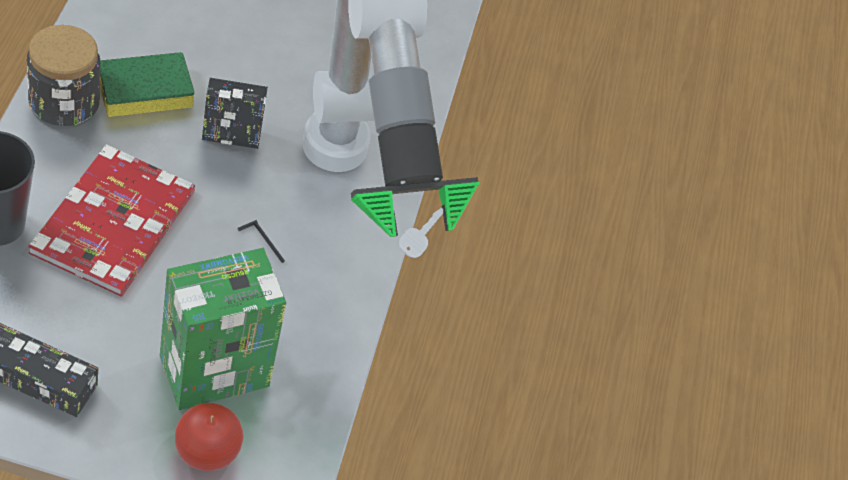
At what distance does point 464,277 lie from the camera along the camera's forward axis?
9.170ft

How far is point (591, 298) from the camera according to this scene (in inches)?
111.08

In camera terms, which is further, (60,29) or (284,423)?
(60,29)

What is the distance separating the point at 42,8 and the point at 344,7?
1.51 metres

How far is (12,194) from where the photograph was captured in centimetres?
157.9

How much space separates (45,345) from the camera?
1.55 metres

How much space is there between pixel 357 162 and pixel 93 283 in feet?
1.16

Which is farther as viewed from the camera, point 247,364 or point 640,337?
point 640,337

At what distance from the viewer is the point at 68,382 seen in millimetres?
1534

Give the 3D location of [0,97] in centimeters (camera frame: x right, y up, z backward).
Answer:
(-80.7, 27.1, -284.2)

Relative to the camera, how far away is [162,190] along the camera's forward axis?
5.676ft

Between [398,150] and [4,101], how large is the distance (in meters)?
1.60

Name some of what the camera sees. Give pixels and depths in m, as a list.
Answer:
- box (234, 113): 1.759 m

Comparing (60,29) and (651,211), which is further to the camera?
(651,211)

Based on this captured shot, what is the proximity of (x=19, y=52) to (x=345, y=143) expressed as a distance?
52.98 inches

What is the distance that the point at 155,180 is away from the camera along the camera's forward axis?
1737mm

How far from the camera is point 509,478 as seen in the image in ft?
8.40

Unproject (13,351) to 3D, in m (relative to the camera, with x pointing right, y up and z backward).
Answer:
(-0.424, -0.115, -1.543)
